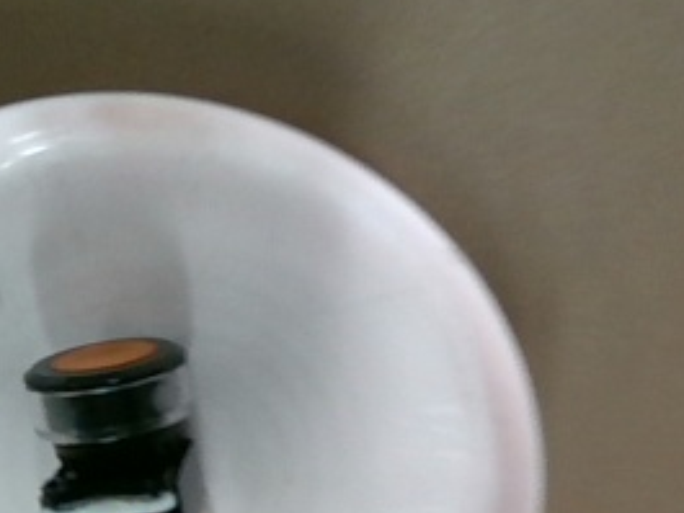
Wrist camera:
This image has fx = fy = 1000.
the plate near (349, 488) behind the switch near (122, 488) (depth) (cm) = 3
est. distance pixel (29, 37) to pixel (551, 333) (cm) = 14
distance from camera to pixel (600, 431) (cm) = 25
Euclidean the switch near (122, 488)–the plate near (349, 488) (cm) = 6
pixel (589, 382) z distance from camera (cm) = 25
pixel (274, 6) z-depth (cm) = 24
